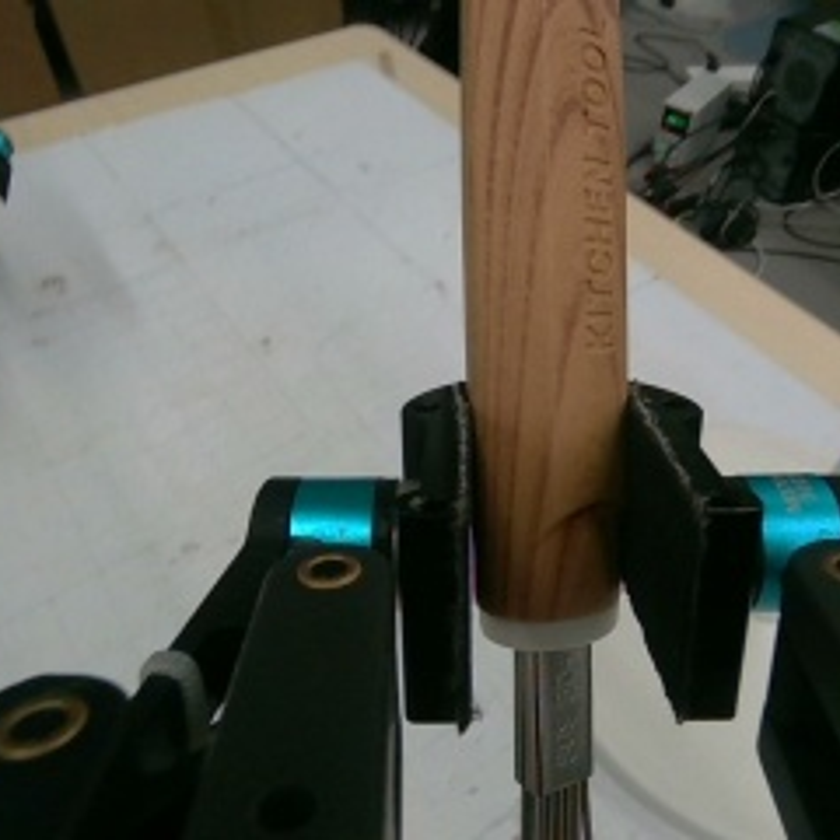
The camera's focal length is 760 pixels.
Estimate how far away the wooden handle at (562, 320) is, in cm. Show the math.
Physical span ≈ 2.0 cm
Endpoints: (466, 322), (624, 320)
Apparent span = √((624 - 466)² + (322 - 320)²) = 158 px
Distance = focal length × physical span / apparent span = 760 × 2.0 / 158 = 9.6 cm
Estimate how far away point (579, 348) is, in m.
0.09
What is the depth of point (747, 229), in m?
1.65
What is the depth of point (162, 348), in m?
0.46
